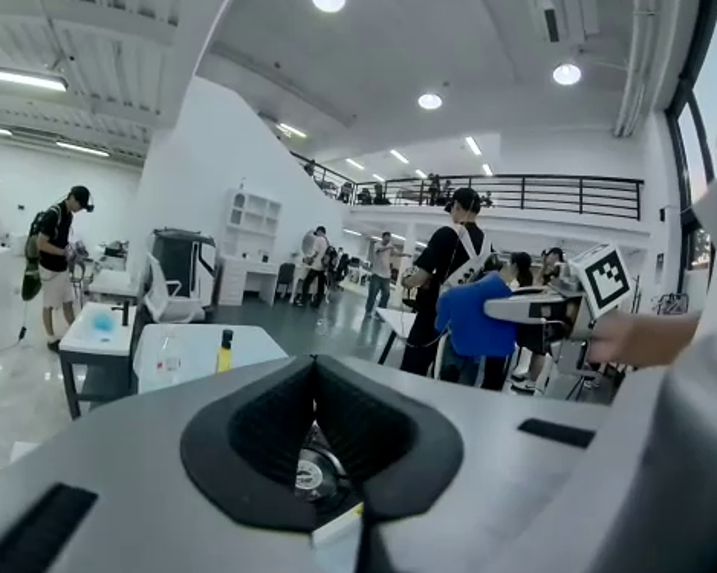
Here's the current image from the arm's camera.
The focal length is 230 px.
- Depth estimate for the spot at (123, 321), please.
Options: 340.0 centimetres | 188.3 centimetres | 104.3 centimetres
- 104.3 centimetres
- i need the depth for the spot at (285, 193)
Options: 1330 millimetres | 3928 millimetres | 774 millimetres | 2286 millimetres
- 3928 millimetres
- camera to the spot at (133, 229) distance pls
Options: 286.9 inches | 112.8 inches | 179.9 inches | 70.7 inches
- 70.7 inches
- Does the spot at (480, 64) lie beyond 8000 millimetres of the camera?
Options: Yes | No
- No
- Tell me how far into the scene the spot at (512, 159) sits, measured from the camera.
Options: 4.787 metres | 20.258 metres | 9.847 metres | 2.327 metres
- 4.787 metres
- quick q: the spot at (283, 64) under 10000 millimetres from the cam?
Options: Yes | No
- Yes
